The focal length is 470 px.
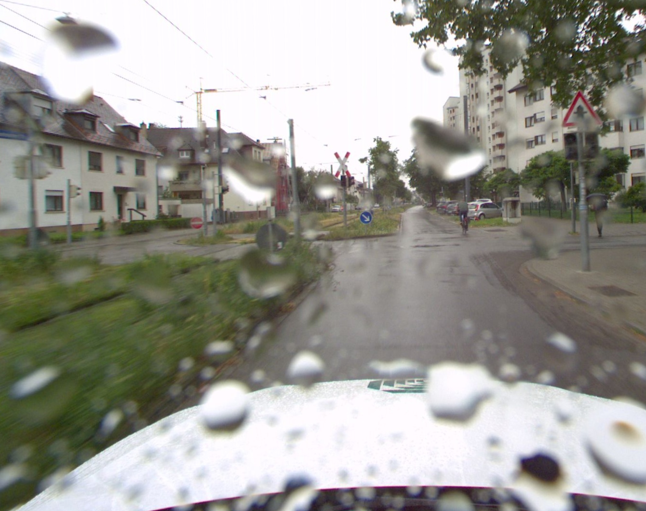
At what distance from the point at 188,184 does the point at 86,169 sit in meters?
21.4

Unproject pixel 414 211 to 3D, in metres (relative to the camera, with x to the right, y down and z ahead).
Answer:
(4.49, -2.08, 21.89)

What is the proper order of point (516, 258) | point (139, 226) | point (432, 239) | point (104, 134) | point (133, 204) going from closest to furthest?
point (516, 258) < point (432, 239) < point (139, 226) < point (104, 134) < point (133, 204)

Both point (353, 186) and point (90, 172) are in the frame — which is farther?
point (90, 172)

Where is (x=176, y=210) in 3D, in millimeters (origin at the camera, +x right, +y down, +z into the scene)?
(-13948, -4673, 49225)

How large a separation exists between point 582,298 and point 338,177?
17.1 m

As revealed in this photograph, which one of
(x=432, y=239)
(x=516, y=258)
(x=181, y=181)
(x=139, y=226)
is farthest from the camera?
(x=181, y=181)

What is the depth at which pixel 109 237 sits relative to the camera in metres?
31.6

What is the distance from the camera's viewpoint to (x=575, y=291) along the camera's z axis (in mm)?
7215

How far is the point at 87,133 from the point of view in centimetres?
3446

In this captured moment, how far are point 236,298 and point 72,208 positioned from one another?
31.1m

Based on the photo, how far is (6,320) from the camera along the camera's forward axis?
7444mm

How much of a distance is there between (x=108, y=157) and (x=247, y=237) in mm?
17564

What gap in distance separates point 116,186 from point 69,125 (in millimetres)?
5725

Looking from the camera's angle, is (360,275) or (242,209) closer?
(360,275)

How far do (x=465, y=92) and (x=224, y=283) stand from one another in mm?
6258

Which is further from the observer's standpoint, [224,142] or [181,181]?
[224,142]

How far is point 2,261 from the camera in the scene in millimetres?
12478

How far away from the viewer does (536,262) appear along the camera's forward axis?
10.4 meters

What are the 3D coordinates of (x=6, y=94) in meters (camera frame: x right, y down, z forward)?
(-18.23, -9.51, 30.17)

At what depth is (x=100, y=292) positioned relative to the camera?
9296mm

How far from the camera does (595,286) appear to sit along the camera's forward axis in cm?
735

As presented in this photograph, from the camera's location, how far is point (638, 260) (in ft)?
31.5
